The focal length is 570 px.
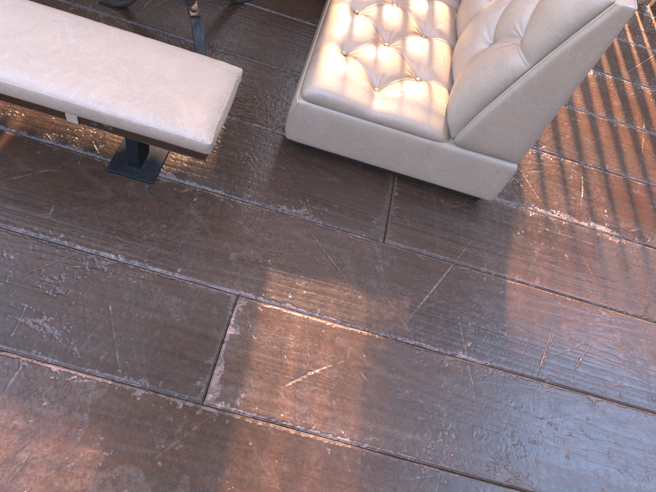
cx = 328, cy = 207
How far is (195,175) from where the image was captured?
1840 millimetres

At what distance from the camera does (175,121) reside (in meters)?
1.45

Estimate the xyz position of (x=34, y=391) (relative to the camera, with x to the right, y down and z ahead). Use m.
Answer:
(-0.72, 0.45, 1.38)

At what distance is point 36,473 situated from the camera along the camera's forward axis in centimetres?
129

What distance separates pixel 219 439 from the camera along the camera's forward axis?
1417 millimetres

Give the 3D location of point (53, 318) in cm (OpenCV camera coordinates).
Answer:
(-72, 29, 149)

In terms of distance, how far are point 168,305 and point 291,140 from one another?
2.40ft

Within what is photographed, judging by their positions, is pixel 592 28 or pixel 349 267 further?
pixel 349 267

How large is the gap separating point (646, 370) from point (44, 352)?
5.85ft

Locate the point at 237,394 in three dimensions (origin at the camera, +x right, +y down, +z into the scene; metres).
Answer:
(-0.24, 0.49, 1.49)

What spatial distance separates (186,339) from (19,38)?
904mm

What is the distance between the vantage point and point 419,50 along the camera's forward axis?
1955 mm

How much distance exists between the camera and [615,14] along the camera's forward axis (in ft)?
4.48

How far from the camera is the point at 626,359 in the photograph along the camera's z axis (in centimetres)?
182

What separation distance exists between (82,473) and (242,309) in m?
0.55

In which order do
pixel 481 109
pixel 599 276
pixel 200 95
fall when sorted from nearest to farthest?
pixel 200 95 → pixel 481 109 → pixel 599 276

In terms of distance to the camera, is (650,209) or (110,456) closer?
(110,456)

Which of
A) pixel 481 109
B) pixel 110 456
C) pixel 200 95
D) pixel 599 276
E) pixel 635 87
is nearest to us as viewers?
pixel 110 456

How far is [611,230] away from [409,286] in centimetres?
89

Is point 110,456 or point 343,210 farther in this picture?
point 343,210

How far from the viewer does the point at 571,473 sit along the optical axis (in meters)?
1.57

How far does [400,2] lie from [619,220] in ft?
3.85

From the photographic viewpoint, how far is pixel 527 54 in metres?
1.53
